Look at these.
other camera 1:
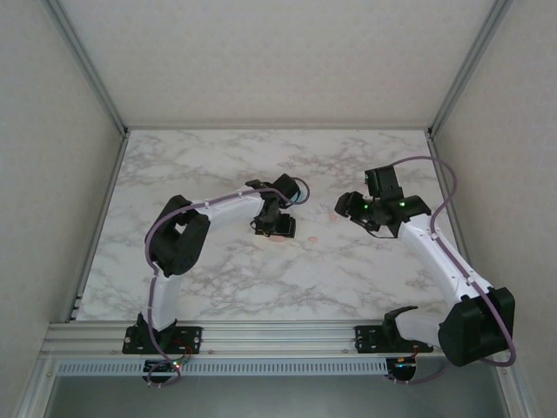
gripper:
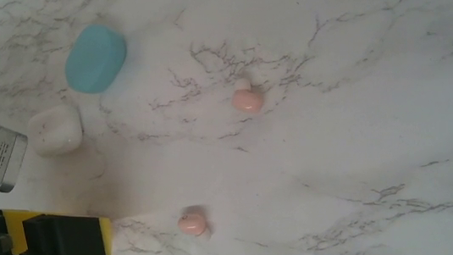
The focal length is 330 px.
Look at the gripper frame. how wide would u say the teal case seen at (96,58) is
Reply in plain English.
4.4 centimeters, roughly.

